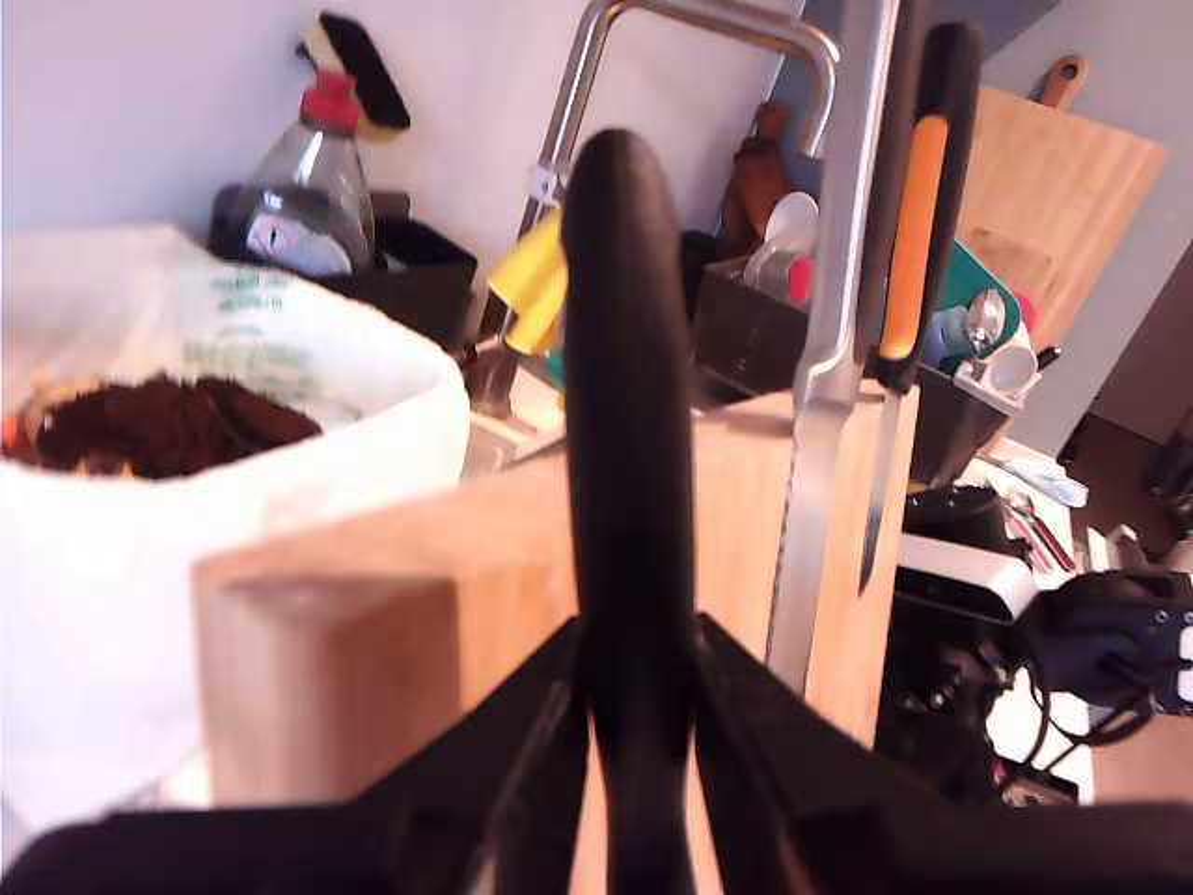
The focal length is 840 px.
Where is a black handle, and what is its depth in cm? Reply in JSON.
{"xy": [627, 353], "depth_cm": 9.6}
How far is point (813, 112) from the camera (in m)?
0.59
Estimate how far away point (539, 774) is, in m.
0.09
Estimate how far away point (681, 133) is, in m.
1.14
